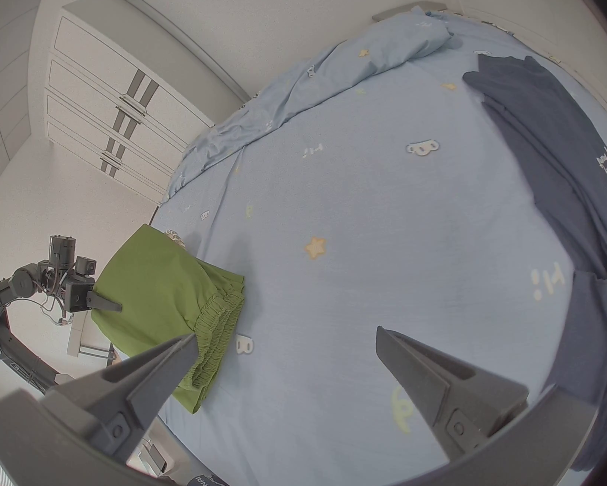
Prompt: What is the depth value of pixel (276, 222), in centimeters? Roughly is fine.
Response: The depth is 37 cm.

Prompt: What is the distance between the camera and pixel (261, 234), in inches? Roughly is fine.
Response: Maybe 15 in.

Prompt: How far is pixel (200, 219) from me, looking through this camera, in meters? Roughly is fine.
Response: The camera is 0.58 m from pixel (200, 219).

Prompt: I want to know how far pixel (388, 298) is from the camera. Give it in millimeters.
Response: Its depth is about 215 mm.

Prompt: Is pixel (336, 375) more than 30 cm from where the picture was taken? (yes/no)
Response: no

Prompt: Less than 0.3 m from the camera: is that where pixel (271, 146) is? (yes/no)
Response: no

